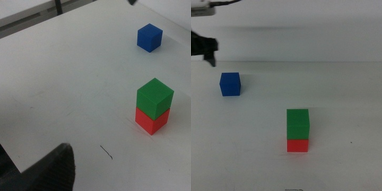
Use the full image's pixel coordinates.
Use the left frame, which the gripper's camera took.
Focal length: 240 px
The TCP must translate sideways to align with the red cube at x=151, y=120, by 2.8 cm to the right.
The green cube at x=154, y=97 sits 32.5 cm from the gripper's fingertips.
